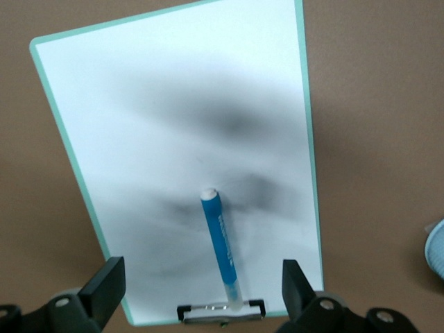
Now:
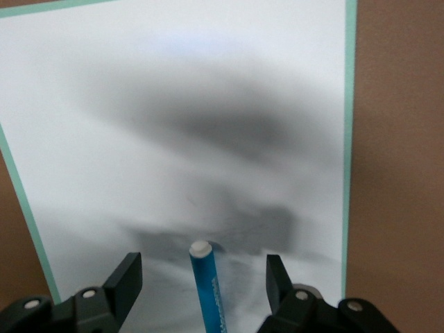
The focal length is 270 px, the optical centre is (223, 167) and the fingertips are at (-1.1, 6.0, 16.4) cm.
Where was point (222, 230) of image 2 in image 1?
[223, 180]
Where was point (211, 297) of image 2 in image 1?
[218, 230]
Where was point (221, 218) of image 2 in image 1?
[222, 172]
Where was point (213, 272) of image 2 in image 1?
[219, 211]
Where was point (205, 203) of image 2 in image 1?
[209, 160]
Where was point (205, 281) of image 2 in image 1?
[213, 218]
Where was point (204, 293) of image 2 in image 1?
[213, 227]
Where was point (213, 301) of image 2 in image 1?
[220, 233]
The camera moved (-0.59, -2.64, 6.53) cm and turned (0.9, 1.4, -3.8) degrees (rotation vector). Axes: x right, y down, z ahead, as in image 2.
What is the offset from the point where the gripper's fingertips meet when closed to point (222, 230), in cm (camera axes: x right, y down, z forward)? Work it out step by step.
Match in image 1: (223, 180)
Lens distortion: small
Corrected for the turn = (223, 180) rotated by (-0.9, -1.4, 3.8) degrees = (215, 184)
Disparity in y = 184 - 230 = -46 px
Pixels from centre = 184 - 167 = 17 px
Depth = (focal length * move down - pixels from centre * move ahead) / disparity = (270 * (-2.64) - 17 * 6.53) / (-46) = (-712.8 - 111.01) / (-46) = -823.81 / (-46) = 17.9 cm
Right of the camera = (x - centre x) * depth / focal length = (222 - 223) * 17.9 / 270 = -0.1 cm
Down from the camera = (y - centre y) * depth / focal length = (230 - 167) * 17.9 / 270 = 4.2 cm
Offset = (right, down, depth) - fingertips = (-0.1, 4.2, 17.9) - (-1.1, 6.0, 16.4) = (1.0, -1.8, 1.5) cm
Would the fingertips close on that exact spot? no
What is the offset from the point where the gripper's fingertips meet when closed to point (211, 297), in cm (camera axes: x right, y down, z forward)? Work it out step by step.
Match in image 1: (218, 230)
Lens distortion: small
Corrected for the turn = (218, 230) rotated by (-0.9, -1.4, 3.8) degrees = (207, 234)
Disparity in y = 234 - 297 = -63 px
Pixels from centre = 234 - 167 = 67 px
Depth = (focal length * move down - pixels from centre * move ahead) / disparity = (270 * (-2.64) - 67 * 6.53) / (-63) = (-712.8 - 437.51) / (-63) = -1150.31 / (-63) = 18.3 cm
Right of the camera = (x - centre x) * depth / focal length = (211 - 223) * 18.3 / 270 = -0.8 cm
Down from the camera = (y - centre y) * depth / focal length = (297 - 167) * 18.3 / 270 = 8.8 cm
Offset = (right, down, depth) - fingertips = (-0.8, 8.8, 18.3) - (-1.1, 6.0, 16.4) = (0.3, 2.8, 1.9) cm
Would the fingertips close on that exact spot? no
